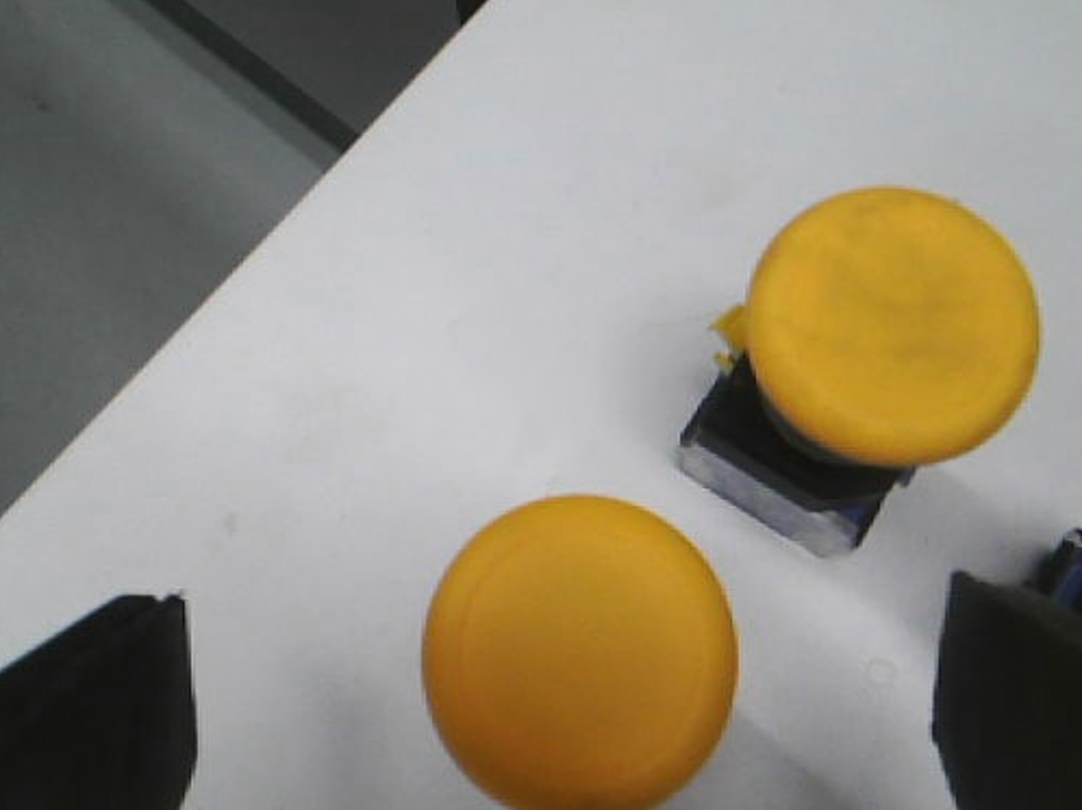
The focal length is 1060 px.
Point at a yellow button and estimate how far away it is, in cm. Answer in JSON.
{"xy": [579, 641], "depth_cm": 12.7}
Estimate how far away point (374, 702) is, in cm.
19.8
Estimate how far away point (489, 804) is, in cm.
19.3
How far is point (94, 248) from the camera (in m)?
1.03
